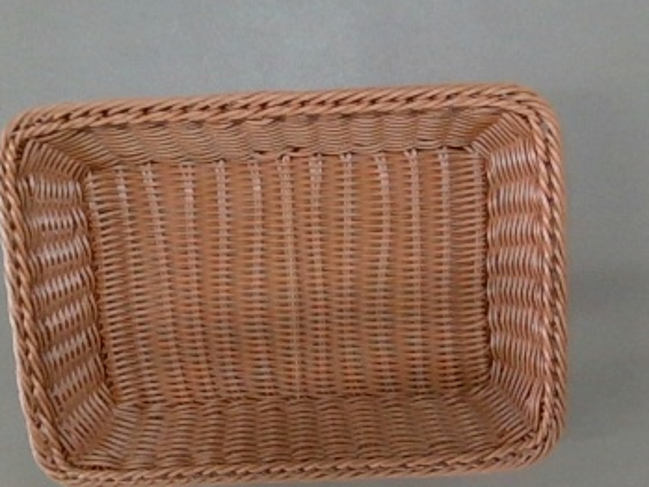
Prompt: What's the brown basket's width (centimetres)?
Response: roughly 33.6 cm

